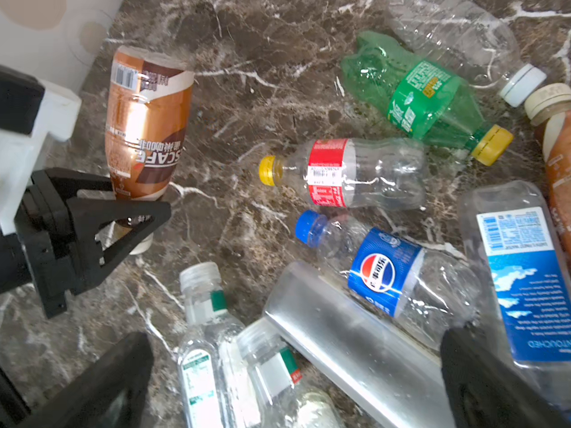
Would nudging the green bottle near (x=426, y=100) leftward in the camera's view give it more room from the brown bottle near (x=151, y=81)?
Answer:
no
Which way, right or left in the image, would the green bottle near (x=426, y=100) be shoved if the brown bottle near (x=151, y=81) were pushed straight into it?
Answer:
right
